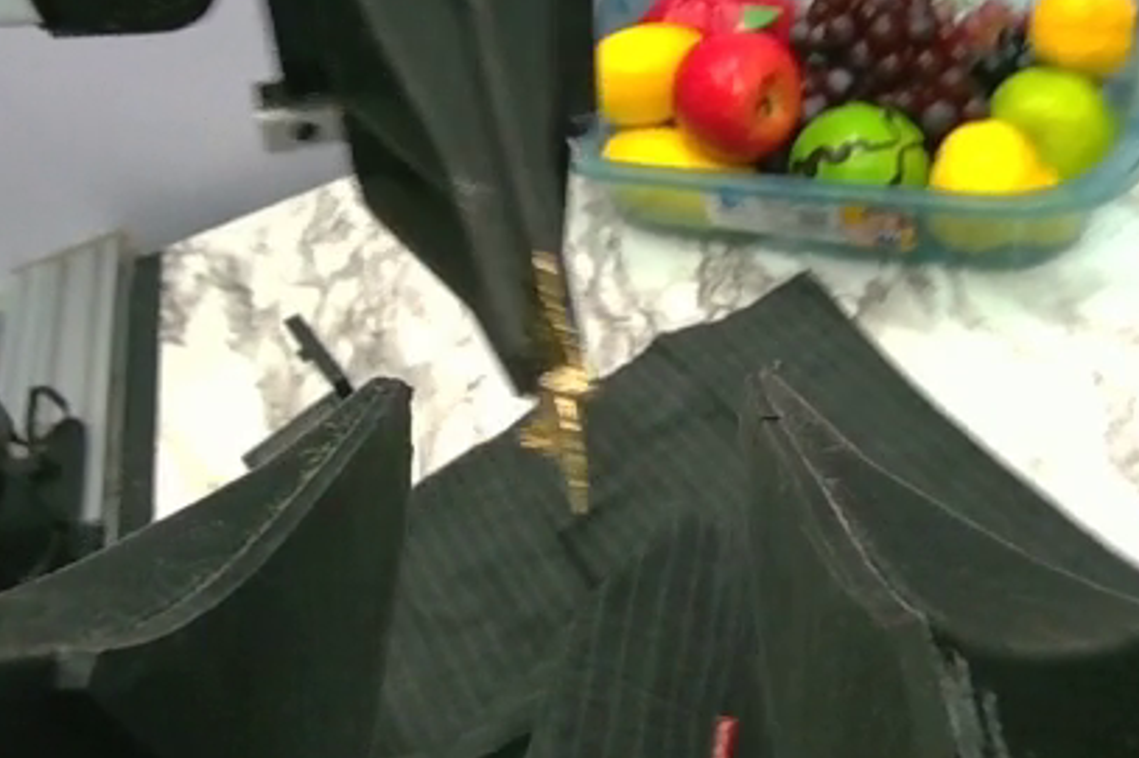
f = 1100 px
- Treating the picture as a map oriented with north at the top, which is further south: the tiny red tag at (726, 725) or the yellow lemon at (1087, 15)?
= the tiny red tag
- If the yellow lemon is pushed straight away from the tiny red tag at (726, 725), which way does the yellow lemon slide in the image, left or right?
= right
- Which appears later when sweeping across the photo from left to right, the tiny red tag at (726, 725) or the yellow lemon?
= the yellow lemon
